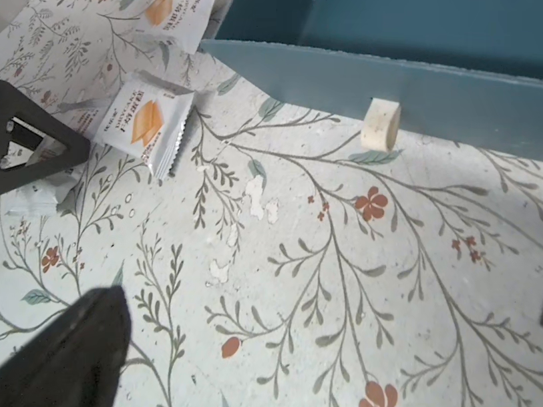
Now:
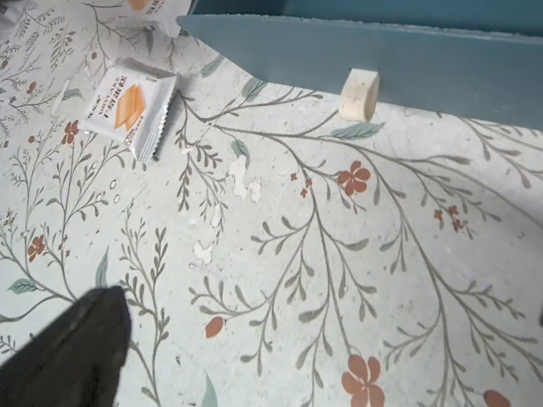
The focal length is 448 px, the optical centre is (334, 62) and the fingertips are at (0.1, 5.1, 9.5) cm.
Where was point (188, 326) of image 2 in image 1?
[204, 345]
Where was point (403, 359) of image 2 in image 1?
[420, 388]
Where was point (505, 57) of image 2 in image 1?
[531, 100]
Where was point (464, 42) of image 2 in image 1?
[490, 84]
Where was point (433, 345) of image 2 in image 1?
[450, 375]
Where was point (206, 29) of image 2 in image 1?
[229, 53]
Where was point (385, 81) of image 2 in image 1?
[405, 111]
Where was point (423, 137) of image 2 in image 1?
[440, 165]
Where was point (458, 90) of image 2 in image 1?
[479, 124]
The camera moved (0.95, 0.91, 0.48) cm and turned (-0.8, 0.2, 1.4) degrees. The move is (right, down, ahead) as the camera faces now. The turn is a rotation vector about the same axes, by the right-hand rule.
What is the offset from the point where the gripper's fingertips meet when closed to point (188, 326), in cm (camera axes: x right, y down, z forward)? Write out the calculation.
In image 1: (204, 345)
Lens distortion: small
Without the rotation = (204, 345) rotated by (0.8, -0.2, -1.4) degrees = (210, 340)
Shift in x = 210 - 188 = 22 px
Pixels from centre = 210 - 334 = -124 px
Depth = (focal length * move right - pixels from centre * move ahead) / shift = (448 * 0.95 - (-124) * 0.48) / 22 = (425.6 - (-59.52)) / 22 = 485.12 / 22 = 22.1 cm
Right of the camera: about -7.2 cm
Down from the camera: about 12.2 cm
Offset = (right, down, depth) - fingertips = (-7.2, 12.2, 22.1) - (0.1, 5.1, 9.5) = (-7.3, 7.1, 12.6) cm
Between the fingers? no
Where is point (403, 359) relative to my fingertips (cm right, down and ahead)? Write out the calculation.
In image 1: (420, 388)
Lens distortion: small
Without the rotation = (420, 388) rotated by (0.8, -0.2, -1.4) degrees = (425, 376)
Shift in x = 425 - 403 = 22 px
Pixels from centre = 425 - 334 = 91 px
Depth = (focal length * move right - pixels from centre * move ahead) / shift = (448 * 0.95 - 91 * 0.48) / 22 = (425.6 - 43.68) / 22 = 381.92 / 22 = 17.4 cm
Right of the camera: about 2.7 cm
Down from the camera: about 10.8 cm
Offset = (right, down, depth) - fingertips = (2.7, 10.8, 17.4) - (0.1, 5.1, 9.5) = (2.6, 5.7, 7.9) cm
Between the fingers? no
